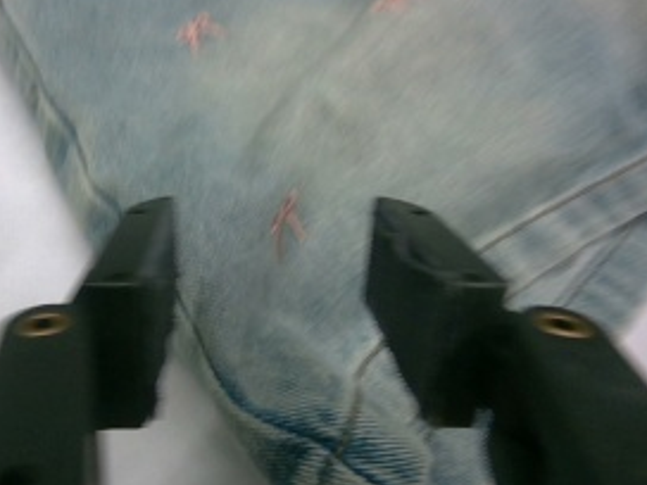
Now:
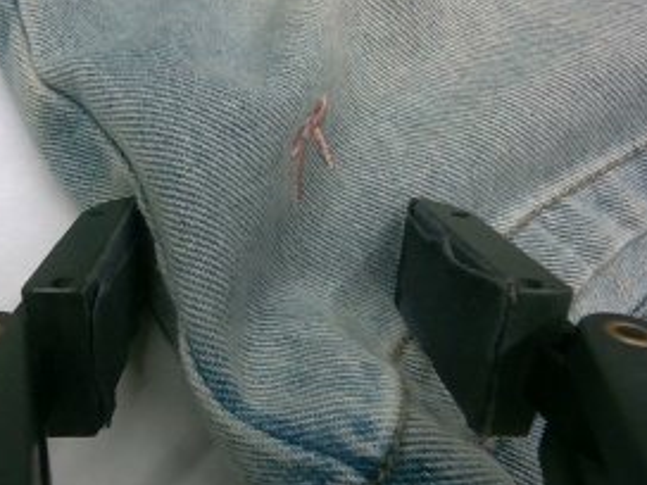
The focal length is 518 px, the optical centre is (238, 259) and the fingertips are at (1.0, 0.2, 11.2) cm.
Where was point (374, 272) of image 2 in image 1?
[341, 312]
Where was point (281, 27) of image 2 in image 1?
[262, 145]
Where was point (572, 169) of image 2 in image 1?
[473, 241]
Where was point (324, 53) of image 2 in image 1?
[293, 162]
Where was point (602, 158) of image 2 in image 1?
[495, 231]
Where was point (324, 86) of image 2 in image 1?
[294, 185]
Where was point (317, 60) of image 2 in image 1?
[288, 167]
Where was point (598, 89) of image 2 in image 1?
[488, 182]
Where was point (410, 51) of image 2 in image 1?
[356, 158]
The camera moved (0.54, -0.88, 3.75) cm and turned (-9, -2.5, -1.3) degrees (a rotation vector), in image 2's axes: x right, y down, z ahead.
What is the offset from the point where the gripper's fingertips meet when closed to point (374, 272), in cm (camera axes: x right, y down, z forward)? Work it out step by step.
Match in image 1: (341, 312)
Lens distortion: small
Corrected for the turn = (341, 312) rotated by (9, 2.5, 1.3) degrees = (364, 233)
Shift in y = 233 - 272 = -39 px
Pixels from centre = 233 - 259 = -26 px
Depth = (focal length * move down - pixels from centre * move ahead) / shift = (518 * (-0.88) - (-26) * 3.75) / (-39) = (-455.84 - (-97.5)) / (-39) = -358.34 / (-39) = 9.2 cm
Right of the camera = (x - centre x) * depth / focal length = (374 - 238) * 9.2 / 518 = 2.4 cm
Down from the camera = (y - centre y) * depth / focal length = (272 - 259) * 9.2 / 518 = 0.2 cm
Offset = (right, down, depth) - fingertips = (2.4, 0.2, 9.2) - (1.0, 0.2, 11.2) = (1.4, 0.0, -2.0) cm
Would the fingertips close on that exact spot? yes
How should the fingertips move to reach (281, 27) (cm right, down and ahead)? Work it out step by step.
Match in image 1: (262, 145)
Lens distortion: small
Corrected for the turn = (262, 145) rotated by (9, 2.5, 1.3) degrees = (290, 56)
Shift in y = 56 - 27 = 29 px
Pixels from centre = 56 - 259 = -203 px
Depth = (focal length * move down - pixels from centre * move ahead) / shift = (518 * (-0.88) - (-203) * 3.75) / 29 = (-455.84 - (-761.25)) / 29 = 305.41 / 29 = 10.5 cm
Right of the camera = (x - centre x) * depth / focal length = (281 - 238) * 10.5 / 518 = 0.9 cm
Down from the camera = (y - centre y) * depth / focal length = (27 - 259) * 10.5 / 518 = -4.7 cm
Offset = (right, down, depth) - fingertips = (0.9, -4.7, 10.5) - (1.0, 0.2, 11.2) = (-0.1, -4.9, -0.7) cm
Would the fingertips close on that exact spot? no
